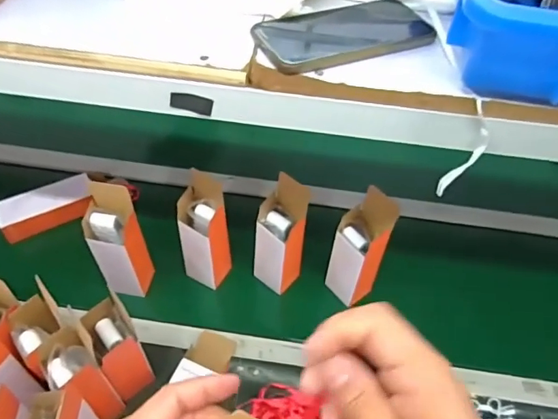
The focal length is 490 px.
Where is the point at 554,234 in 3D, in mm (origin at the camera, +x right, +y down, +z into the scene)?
(770, 68, 1370)

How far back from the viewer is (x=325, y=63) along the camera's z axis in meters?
0.41

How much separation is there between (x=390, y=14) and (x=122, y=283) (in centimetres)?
59.0

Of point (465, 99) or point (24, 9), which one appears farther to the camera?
point (24, 9)

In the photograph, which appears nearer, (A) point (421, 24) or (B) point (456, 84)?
(B) point (456, 84)

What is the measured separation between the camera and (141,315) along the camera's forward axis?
2.919 feet

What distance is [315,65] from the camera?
40.3cm

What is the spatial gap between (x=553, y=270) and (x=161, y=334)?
1.14 meters

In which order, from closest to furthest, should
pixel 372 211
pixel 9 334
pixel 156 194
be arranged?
1. pixel 9 334
2. pixel 372 211
3. pixel 156 194

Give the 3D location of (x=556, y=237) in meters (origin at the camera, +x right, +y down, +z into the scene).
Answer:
(0.776, 0.077, 1.367)

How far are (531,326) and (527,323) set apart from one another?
0.01 meters

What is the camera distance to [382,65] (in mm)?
417

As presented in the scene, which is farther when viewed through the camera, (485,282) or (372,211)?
(485,282)

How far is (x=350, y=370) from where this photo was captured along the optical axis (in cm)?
26.5

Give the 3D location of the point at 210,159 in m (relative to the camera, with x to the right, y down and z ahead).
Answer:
(-0.279, -0.204, 1.977)

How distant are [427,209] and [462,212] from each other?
0.20 metres

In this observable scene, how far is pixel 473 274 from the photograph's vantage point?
161.4cm

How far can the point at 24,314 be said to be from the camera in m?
0.64

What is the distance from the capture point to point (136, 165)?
1.03m

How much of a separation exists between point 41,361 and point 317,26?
0.51 metres

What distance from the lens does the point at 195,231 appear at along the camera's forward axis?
78.9 cm

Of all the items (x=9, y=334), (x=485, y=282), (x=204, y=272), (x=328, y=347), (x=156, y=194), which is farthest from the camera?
(x=485, y=282)

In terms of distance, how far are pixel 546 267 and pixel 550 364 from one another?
0.29 metres
